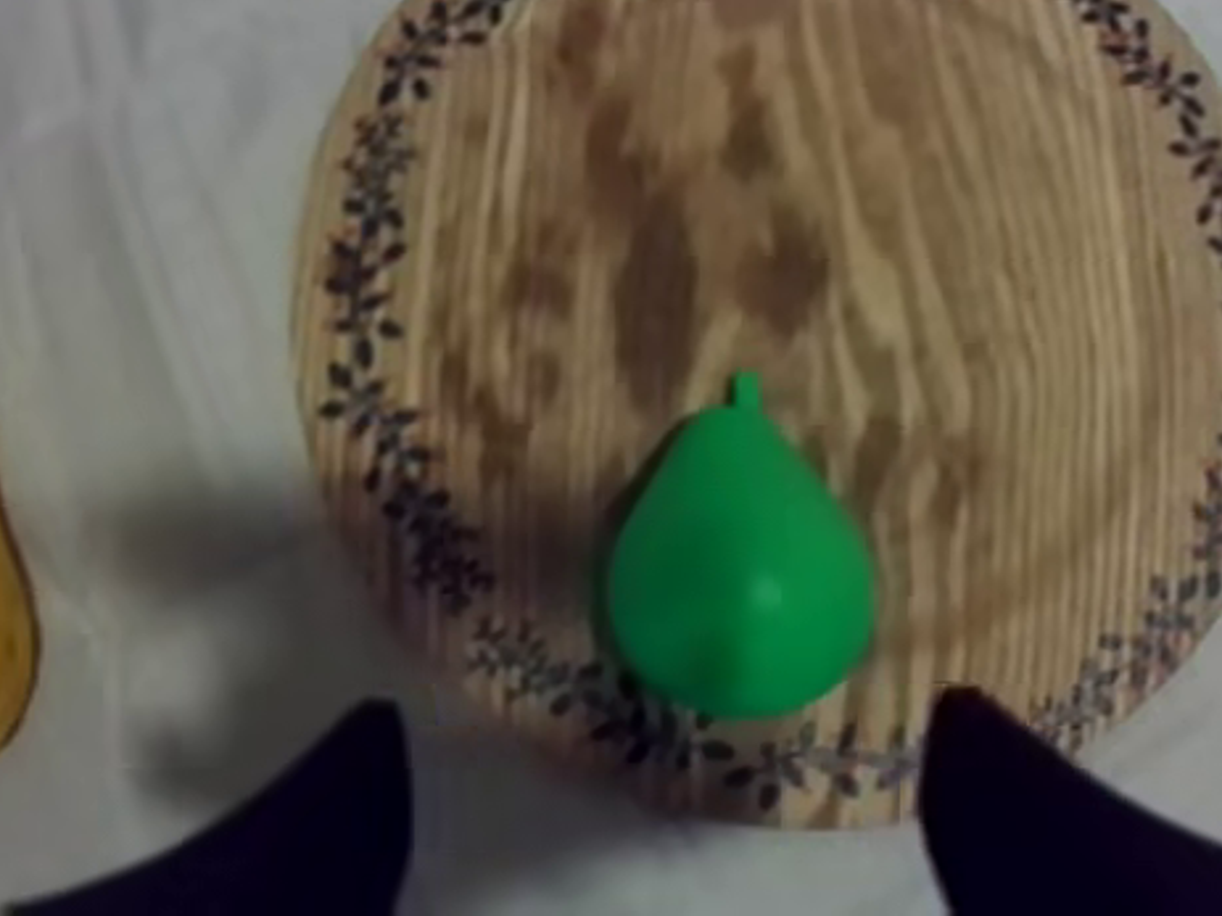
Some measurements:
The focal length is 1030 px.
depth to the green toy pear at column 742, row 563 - 24.6cm
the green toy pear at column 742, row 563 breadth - 6.8cm
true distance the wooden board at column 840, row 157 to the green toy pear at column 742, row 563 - 14.0cm
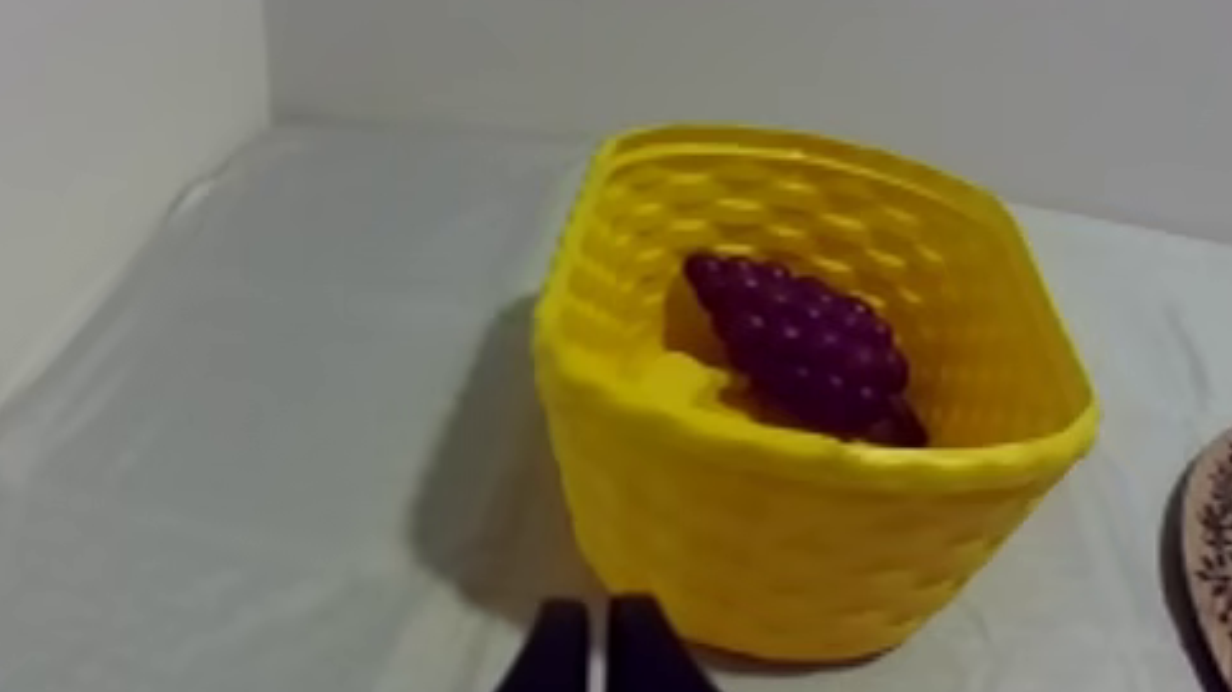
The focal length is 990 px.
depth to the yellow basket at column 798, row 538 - 28.5cm
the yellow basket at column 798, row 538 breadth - 16.9cm
